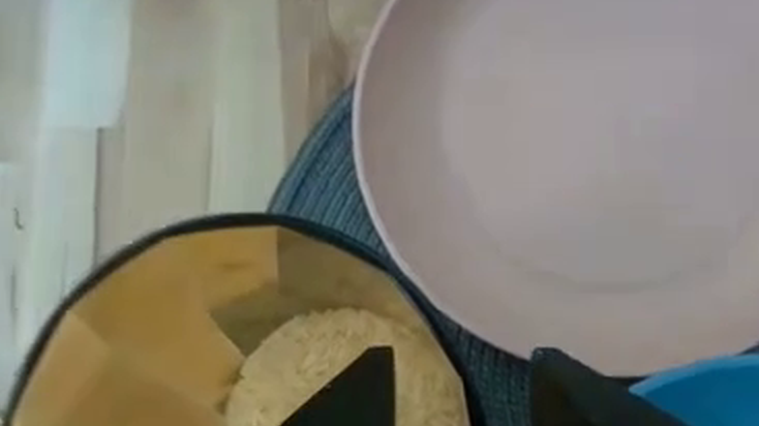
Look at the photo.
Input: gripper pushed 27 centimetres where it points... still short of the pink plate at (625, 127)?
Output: No
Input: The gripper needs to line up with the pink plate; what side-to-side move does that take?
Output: Right 7.9 centimetres
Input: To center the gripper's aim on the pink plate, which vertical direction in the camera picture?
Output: Up
